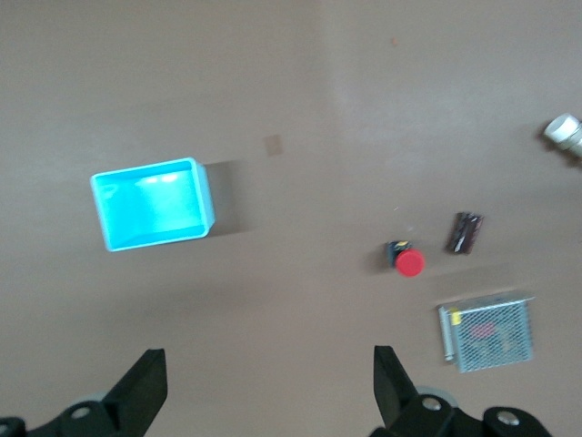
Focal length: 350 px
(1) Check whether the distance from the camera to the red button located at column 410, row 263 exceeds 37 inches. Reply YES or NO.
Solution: NO
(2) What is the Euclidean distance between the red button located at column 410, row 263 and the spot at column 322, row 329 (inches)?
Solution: Approximately 7.4 inches.
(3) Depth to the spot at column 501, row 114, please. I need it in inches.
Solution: It's roughly 20.4 inches from the lens.
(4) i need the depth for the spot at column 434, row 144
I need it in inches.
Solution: Approximately 20.7 inches.
